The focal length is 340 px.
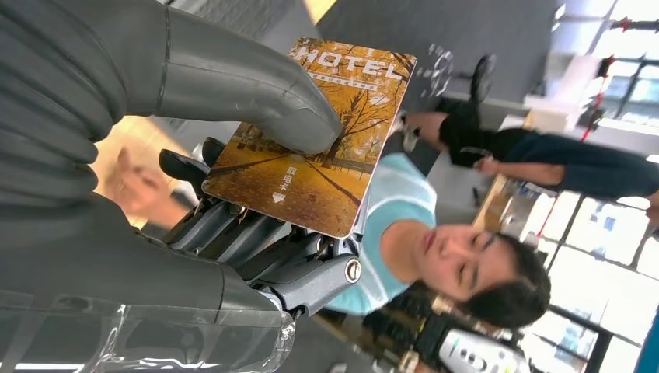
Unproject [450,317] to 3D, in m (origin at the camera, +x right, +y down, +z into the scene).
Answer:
(0.660, 0.689, 1.808)

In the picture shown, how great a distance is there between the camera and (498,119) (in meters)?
2.570

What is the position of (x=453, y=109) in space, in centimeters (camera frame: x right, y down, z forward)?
(104.3, -67.5, 279.1)

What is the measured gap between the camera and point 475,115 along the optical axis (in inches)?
103.37

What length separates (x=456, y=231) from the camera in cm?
63.3

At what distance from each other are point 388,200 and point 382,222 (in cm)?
5.6

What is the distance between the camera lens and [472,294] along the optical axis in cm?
59.2

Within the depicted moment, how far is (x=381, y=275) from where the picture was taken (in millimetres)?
735

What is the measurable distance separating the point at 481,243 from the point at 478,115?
2342 mm

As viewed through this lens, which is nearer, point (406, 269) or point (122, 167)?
point (122, 167)

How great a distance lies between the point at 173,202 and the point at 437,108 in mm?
2647

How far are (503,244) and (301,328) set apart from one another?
6.967ft

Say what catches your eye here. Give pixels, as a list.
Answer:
- card (330, 190)

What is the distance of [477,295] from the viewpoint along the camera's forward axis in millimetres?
587

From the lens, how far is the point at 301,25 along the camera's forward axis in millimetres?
627

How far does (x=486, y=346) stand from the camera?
1633 mm
